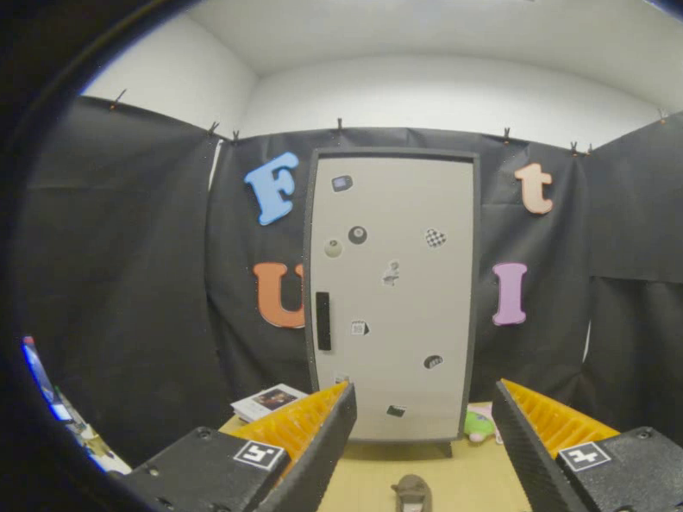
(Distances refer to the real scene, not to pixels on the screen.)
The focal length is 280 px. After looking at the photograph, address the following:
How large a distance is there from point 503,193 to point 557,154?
45.3 centimetres

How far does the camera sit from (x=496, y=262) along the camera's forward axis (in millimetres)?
1116

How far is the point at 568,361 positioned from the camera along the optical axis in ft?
3.09

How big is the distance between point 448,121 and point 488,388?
1.56 meters

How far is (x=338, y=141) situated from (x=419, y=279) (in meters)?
0.95

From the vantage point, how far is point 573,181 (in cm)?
100.2

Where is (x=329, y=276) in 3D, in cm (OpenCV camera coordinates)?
(-2.6, 4.9, 60.7)

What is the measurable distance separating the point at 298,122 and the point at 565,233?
1.51m

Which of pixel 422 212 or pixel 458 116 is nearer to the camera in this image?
pixel 422 212

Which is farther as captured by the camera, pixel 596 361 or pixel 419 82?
pixel 419 82

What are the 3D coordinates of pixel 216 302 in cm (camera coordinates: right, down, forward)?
(-62.1, 23.2, 126.0)

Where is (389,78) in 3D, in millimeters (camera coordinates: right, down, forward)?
(170, -1169, 1300)

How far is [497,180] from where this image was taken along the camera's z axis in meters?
1.13

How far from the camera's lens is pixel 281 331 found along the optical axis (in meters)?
1.18

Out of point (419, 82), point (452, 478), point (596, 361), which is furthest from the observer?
point (419, 82)

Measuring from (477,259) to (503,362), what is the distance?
91.7 cm

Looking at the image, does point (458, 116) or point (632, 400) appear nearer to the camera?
point (632, 400)

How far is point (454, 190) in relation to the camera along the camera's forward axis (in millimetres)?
561

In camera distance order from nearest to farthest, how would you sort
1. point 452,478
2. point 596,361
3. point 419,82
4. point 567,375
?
point 452,478, point 596,361, point 567,375, point 419,82

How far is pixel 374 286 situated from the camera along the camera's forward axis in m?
0.59

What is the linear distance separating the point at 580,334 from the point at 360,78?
197.5cm

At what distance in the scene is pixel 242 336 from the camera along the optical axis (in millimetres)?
1226

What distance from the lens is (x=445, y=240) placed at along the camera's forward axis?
560 millimetres
